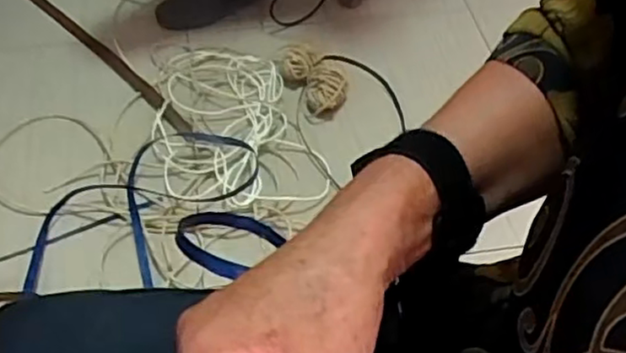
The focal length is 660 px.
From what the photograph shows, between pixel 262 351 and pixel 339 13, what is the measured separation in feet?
4.06

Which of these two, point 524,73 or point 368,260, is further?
point 524,73

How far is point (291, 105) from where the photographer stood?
123.7cm

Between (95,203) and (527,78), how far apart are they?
88.1 cm

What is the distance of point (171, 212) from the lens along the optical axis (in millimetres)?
1056

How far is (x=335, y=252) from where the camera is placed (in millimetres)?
263

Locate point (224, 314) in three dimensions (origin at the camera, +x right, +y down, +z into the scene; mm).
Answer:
(-34, 53, 254)

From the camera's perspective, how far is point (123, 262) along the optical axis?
1.02 metres

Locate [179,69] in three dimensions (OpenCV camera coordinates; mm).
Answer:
(-266, -212, 1306)

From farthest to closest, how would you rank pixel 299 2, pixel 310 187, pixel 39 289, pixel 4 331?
pixel 299 2, pixel 310 187, pixel 39 289, pixel 4 331

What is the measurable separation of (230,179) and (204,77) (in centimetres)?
30.5

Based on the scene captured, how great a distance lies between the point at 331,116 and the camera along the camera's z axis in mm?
1222

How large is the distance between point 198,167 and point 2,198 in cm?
32.2

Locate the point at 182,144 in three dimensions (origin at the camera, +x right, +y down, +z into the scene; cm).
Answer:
(-22.8, -5.5, 115.2)

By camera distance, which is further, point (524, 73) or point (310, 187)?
point (310, 187)

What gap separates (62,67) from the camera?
1.32 metres

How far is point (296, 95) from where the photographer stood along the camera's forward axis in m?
1.26

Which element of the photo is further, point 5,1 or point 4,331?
point 5,1

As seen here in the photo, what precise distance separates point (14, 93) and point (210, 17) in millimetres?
428

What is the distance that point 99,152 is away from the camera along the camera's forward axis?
114.4 cm

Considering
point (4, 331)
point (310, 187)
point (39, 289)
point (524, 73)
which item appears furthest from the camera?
point (310, 187)

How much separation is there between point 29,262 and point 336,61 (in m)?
0.65

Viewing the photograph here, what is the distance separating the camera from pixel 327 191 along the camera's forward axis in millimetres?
1102
